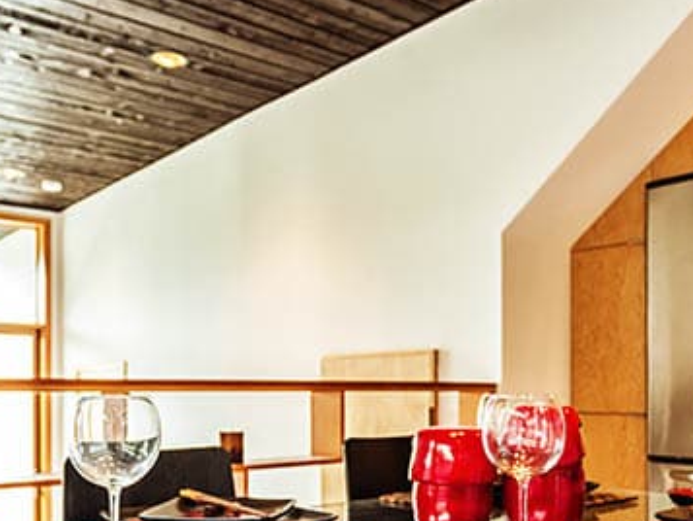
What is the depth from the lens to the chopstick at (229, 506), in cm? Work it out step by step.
Opposite edges: (179, 492), (274, 518)
Actual size parallel to the image plane ≈ 16.5 cm
Size in the image = √((274 - 179)² + (518 - 492)²) = 98 px
Focal length ≈ 830 px
Distance = focal length · actual size / size in the image = 830 · 16.5 / 98 = 139.7 cm
